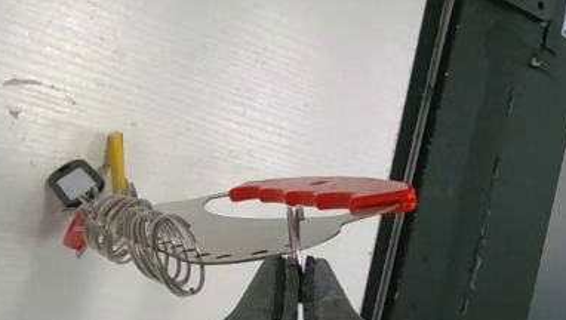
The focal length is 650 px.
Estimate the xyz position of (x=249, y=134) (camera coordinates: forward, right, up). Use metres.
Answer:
(0.389, -0.019, 0.015)

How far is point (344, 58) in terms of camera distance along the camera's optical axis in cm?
41.7

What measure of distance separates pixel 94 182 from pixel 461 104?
25.9 centimetres

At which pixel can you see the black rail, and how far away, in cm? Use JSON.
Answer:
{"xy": [465, 174], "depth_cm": 46.1}

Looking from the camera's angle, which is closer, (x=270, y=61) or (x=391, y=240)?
(x=270, y=61)

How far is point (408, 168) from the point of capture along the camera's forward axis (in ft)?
1.461

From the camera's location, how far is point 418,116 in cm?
44.8

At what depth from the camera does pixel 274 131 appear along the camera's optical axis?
0.396m

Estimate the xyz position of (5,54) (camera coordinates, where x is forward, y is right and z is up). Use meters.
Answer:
(0.333, -0.140, 0.053)

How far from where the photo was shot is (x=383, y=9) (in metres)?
0.428

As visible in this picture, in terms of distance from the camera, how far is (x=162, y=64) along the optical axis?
366 millimetres

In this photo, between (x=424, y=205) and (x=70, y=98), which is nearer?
(x=70, y=98)

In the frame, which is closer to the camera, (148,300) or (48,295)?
(48,295)

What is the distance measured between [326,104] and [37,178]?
0.581ft

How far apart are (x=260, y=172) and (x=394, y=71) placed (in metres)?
0.118

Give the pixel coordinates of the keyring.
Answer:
(224, 233)

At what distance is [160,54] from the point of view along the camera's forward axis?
366mm

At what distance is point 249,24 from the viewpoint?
388 millimetres

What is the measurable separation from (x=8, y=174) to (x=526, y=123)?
36.1 cm
